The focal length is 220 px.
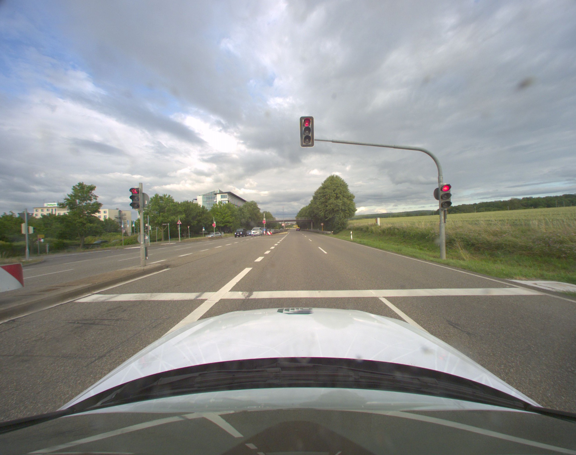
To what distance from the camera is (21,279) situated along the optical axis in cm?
448

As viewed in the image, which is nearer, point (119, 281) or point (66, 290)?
point (66, 290)

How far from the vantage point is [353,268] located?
7854 millimetres

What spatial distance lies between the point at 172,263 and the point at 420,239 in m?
17.6

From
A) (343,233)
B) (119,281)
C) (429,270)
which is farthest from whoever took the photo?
(343,233)

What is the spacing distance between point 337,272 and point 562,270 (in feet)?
26.0

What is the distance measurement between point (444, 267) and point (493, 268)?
1301 millimetres

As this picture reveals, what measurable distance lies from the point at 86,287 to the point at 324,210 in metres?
44.2

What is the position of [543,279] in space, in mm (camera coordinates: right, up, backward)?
(7149, -1498, -6117)

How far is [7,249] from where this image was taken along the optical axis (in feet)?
146

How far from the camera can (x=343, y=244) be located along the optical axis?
19132 millimetres

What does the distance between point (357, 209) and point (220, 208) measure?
52.1 metres

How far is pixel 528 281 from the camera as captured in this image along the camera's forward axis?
19.5 ft

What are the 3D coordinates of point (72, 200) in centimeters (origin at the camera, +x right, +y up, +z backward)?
(-4226, 487, -4146)

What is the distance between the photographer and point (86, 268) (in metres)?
10.5

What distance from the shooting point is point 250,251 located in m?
14.3

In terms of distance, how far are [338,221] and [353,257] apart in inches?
1444

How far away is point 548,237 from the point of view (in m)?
9.05

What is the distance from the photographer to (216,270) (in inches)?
315

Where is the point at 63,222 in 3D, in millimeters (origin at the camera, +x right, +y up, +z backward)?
(-42888, 702, -40474)

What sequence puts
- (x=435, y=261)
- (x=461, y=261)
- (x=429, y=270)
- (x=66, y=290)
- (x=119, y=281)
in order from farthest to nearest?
1. (x=435, y=261)
2. (x=461, y=261)
3. (x=429, y=270)
4. (x=119, y=281)
5. (x=66, y=290)

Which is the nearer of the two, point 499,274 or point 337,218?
point 499,274

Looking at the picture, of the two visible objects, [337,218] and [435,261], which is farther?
[337,218]
